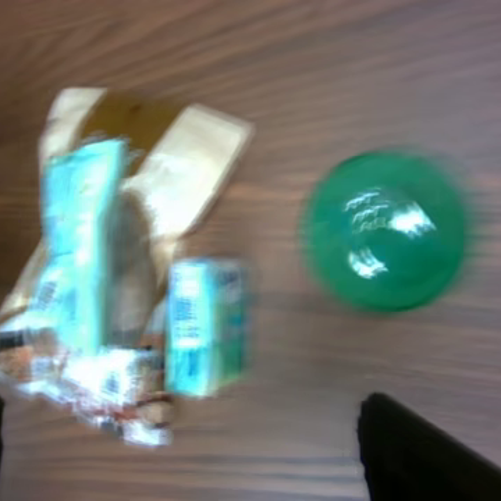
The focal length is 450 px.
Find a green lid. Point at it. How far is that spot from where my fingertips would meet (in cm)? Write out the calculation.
Where the fingertips would meet: pixel (191, 414), depth ≈ 9.5 cm
Green lid: pixel (383, 217), depth ≈ 17.5 cm
Forward = object depth - fingertip depth = 17.5 - 9.5 = 8.0 cm
Right of the fingertips ≈ 7.4 cm
Down from the fingertips ≈ -4.7 cm
Total distance = √(forward² + right² + down²) = √(8.0² + 7.4² + (-4.7)²) = 11.9 cm
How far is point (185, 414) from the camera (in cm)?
30.1
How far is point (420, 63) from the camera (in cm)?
24.7
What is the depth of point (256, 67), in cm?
28.4
